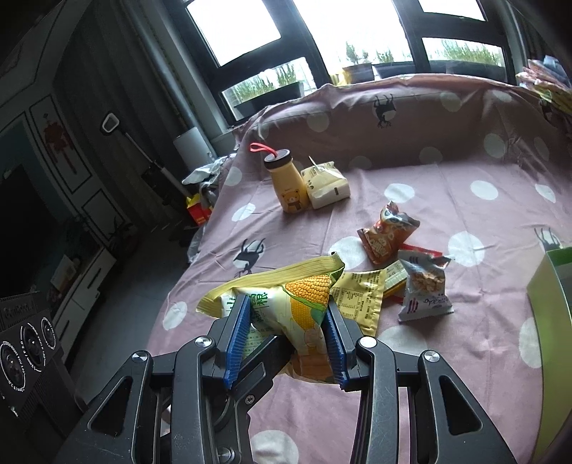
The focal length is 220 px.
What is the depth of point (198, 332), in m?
0.34
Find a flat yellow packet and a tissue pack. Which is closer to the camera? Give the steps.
Flat yellow packet: pixel (361, 300), depth ~ 25.4 cm
Tissue pack: pixel (327, 186), depth ~ 44.3 cm
Compare the depths: 25.4 < 44.3
Answer: flat yellow packet
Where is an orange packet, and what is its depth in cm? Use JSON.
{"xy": [386, 232], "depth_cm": 29.8}
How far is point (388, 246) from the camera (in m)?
0.30
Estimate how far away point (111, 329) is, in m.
1.15
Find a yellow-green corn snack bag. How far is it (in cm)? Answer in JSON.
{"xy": [304, 296], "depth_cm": 10.4}
